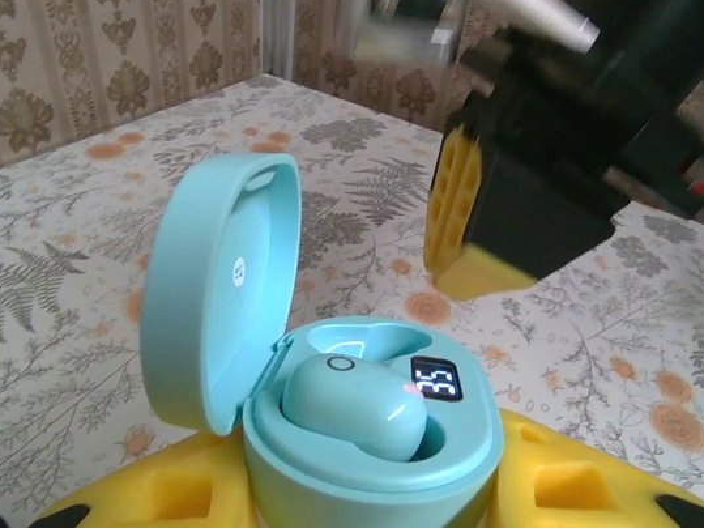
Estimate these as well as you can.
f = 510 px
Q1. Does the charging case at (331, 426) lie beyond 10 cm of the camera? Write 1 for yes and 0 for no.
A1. 0

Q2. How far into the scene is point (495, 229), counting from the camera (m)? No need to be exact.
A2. 0.18

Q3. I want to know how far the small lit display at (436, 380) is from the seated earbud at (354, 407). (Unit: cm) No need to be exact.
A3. 2

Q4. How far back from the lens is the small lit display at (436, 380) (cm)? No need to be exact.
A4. 9

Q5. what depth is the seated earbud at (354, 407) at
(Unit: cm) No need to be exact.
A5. 7

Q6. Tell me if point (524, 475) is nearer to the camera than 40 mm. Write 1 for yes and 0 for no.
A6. 0

